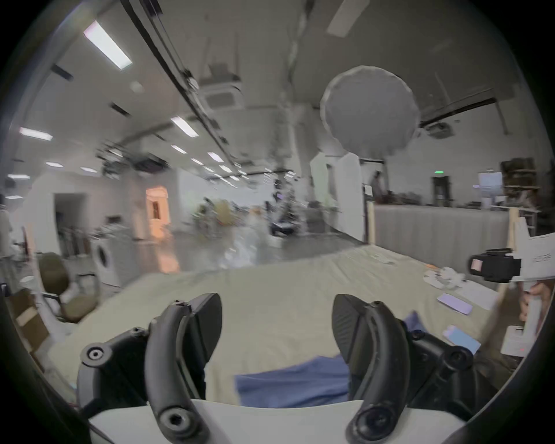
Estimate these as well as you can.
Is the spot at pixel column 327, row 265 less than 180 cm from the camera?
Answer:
yes
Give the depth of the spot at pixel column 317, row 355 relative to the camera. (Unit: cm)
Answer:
37.2 cm
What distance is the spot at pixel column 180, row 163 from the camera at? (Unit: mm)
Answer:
6561 mm
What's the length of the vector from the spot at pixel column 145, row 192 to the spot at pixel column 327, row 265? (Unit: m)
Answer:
8.140 m
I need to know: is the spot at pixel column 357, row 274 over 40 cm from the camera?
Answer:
yes
